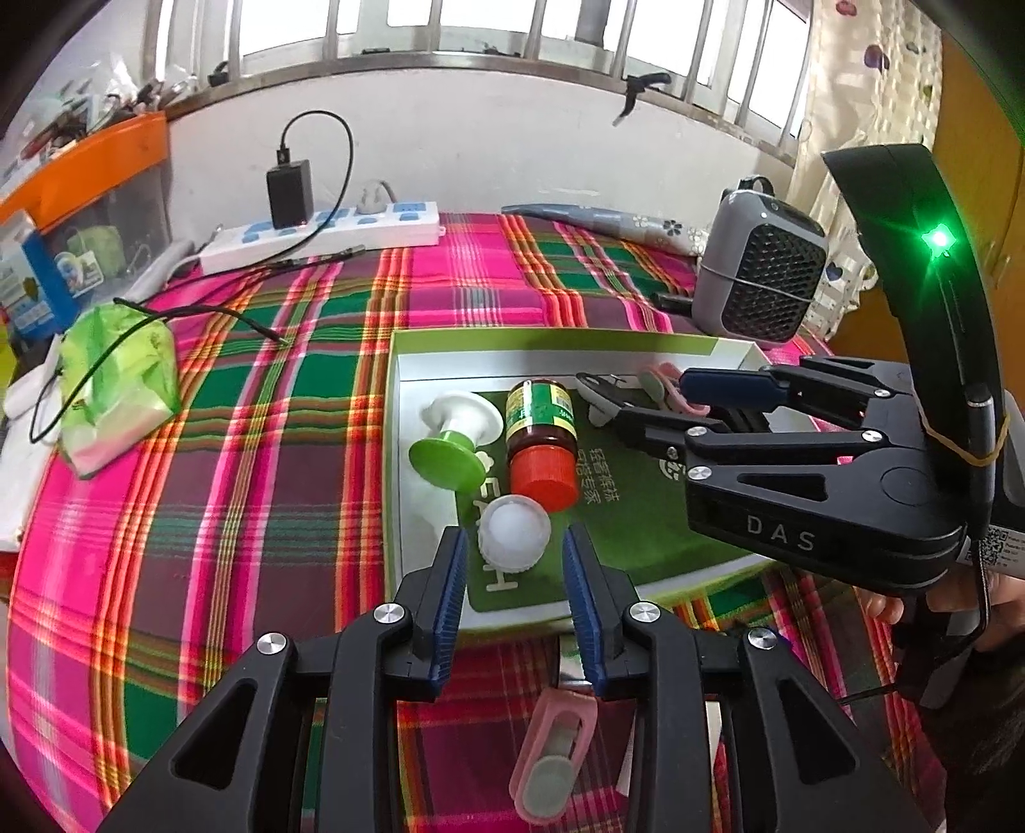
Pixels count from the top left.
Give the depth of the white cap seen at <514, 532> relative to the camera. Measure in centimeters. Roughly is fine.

14cm

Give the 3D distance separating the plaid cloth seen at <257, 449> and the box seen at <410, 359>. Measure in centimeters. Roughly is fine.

10cm

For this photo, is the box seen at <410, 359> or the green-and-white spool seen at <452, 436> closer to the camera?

The green-and-white spool

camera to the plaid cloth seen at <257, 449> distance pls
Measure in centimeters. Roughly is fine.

17cm

